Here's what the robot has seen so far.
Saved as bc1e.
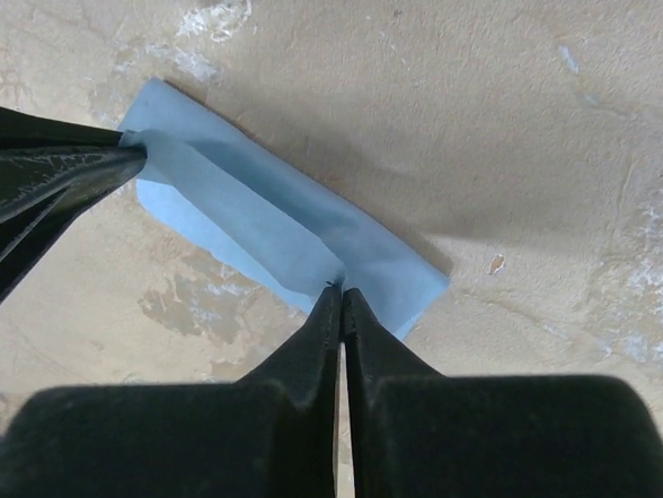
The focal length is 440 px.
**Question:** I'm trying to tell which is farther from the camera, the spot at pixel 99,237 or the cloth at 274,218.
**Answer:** Looks like the spot at pixel 99,237.

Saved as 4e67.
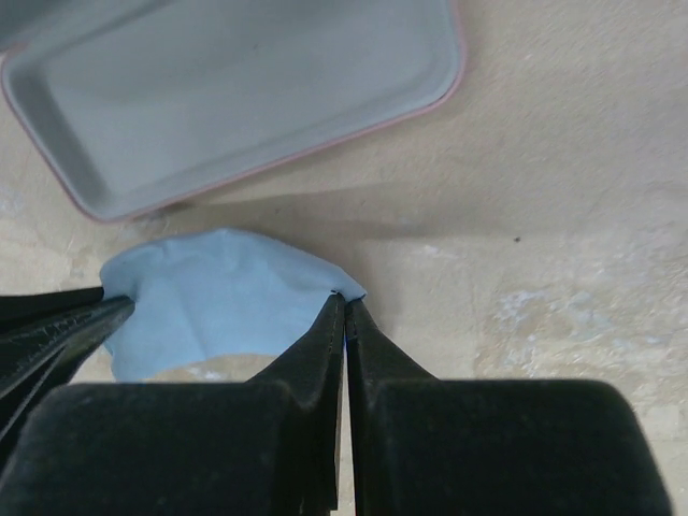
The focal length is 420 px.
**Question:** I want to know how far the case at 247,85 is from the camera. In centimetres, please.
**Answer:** Roughly 15.5 cm from the viewpoint.

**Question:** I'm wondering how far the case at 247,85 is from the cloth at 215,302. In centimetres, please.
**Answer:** My estimate is 9.7 cm.

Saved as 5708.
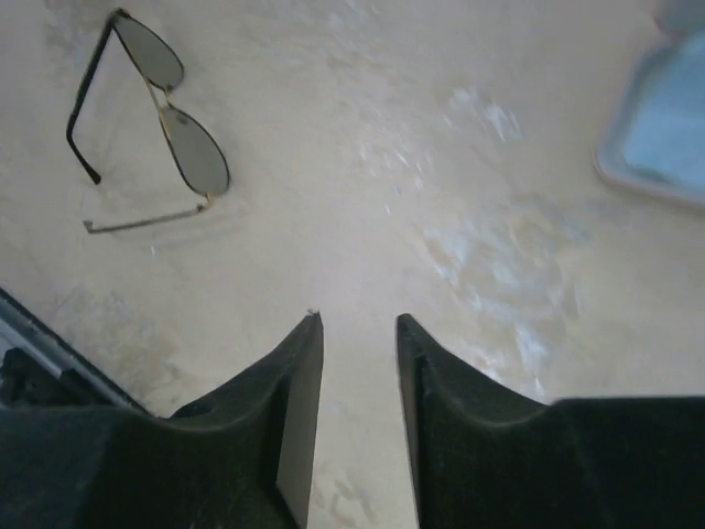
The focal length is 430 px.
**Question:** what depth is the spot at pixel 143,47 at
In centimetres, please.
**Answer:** 30.8 cm or so.

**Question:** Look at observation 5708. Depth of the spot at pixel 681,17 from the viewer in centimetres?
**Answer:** Roughly 20.7 cm from the viewpoint.

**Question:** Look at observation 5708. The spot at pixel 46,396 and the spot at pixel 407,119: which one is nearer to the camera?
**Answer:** Going with the spot at pixel 407,119.

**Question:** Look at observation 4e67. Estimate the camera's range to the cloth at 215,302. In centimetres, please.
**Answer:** Estimated at 19.7 cm.

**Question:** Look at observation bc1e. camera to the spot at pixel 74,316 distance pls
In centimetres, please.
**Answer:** About 27.0 cm.

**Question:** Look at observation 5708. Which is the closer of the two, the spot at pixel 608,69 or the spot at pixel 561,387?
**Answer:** Going with the spot at pixel 608,69.

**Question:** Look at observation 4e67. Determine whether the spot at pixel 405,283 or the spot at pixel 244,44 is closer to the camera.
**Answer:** The spot at pixel 244,44 is in front.

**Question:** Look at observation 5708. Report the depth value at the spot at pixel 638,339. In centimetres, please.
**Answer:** Roughly 23.7 cm.

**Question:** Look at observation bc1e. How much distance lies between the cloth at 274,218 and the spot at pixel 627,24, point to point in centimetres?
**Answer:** About 12.1 cm, straight-line.

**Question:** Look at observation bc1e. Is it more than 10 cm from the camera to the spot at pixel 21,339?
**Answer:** yes

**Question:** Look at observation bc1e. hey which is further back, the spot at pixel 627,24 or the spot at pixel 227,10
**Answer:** It would be the spot at pixel 227,10.

